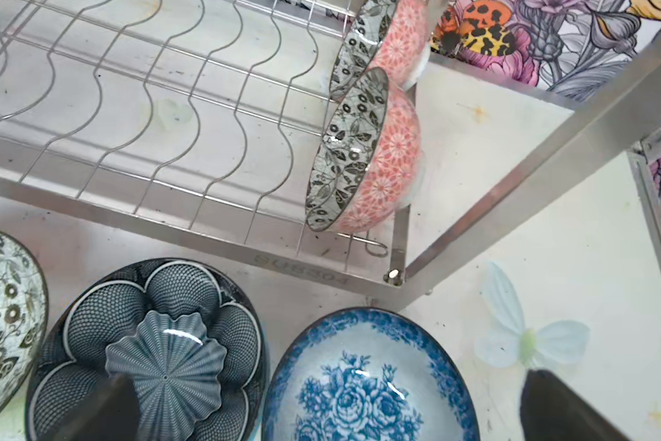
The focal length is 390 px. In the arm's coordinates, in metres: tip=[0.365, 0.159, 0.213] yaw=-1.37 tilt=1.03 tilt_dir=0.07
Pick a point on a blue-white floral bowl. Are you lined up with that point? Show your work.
Blue-white floral bowl: pixel (370, 423)
Spot straight below the gripper: (270, 412)
Offset right in the picture ≈ 0.067 m
Offset up in the picture ≈ -0.005 m
Picture right, in the arm's axes = (cos(yaw), sin(yaw)) = (cos(-1.37), sin(-1.37)) = (0.199, -0.980)
Picture up, in the arm's axes = (-sin(yaw), cos(yaw)) = (0.980, 0.199)
Move = offset right × picture right + offset up × picture up = 0.067 × (0.199, -0.980) + (-0.005) × (0.980, 0.199) = (0.008, -0.067) m
New position = tip + move = (0.365, 0.159) + (0.008, -0.067) = (0.373, 0.092) m
Length of the move = √(0.008² + (-0.067)²) = 0.067 m
Lined up (within 0.02 m)? 0.067 ≥ 0.02, so no
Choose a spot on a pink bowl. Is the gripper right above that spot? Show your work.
Pink bowl: pixel (351, 154)
Spot straight below the gripper: (270, 412)
Offset right in the picture ≈ 0.059 m
Offset up in the picture ≈ 0.178 m
Picture right, in the arm's axes = (cos(yaw), sin(yaw)) = (cos(-1.37), sin(-1.37)) = (0.199, -0.980)
Picture up, in the arm's axes = (-sin(yaw), cos(yaw)) = (0.980, 0.199)
Move = offset right × picture right + offset up × picture up = 0.059 × (0.199, -0.980) + 0.178 × (0.980, 0.199) = (0.186, -0.022) m
New position = tip + move = (0.365, 0.159) + (0.186, -0.022) = (0.551, 0.137) m
Length of the move = √(0.186² + (-0.022)²) = 0.187 m
Lined up (within 0.02 m)? 0.187 ≥ 0.02, so no
